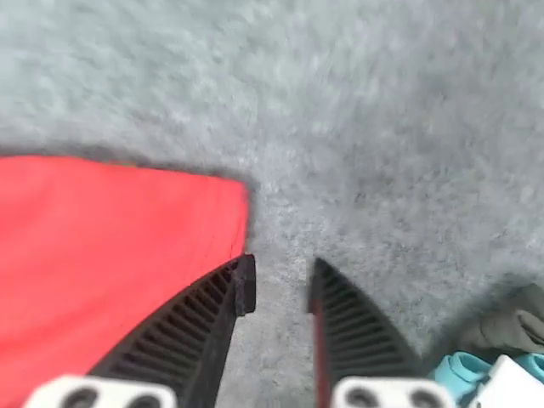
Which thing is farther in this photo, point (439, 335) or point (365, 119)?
point (439, 335)

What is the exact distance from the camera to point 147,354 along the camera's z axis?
8.5 cm

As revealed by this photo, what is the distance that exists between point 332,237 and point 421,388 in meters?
0.123

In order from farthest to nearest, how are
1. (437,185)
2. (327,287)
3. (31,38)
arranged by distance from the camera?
(437,185) → (31,38) → (327,287)

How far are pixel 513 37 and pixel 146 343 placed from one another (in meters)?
0.205

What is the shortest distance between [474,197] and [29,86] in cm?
21.8

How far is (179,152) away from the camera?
0.592 ft

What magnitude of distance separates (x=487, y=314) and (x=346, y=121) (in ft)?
0.424

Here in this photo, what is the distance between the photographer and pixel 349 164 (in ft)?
0.619

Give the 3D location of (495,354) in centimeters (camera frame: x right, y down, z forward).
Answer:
(10.4, 7.3, 18.7)

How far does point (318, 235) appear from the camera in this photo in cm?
19.5

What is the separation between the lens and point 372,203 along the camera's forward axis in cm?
19.4

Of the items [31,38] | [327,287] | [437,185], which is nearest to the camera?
[327,287]

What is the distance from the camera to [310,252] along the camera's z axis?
19.6 cm

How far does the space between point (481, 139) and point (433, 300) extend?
0.088 meters

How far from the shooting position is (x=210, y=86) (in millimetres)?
176

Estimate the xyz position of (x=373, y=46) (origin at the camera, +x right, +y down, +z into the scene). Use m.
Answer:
(0.043, -0.074, 0.179)

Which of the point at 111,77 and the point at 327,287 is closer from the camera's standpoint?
the point at 327,287

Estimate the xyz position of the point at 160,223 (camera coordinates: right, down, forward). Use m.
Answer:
(-0.056, 0.009, 0.177)

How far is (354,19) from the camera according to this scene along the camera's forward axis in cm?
17.6

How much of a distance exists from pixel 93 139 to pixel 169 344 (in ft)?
0.404

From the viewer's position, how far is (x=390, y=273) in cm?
20.3

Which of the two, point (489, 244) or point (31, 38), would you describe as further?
point (489, 244)
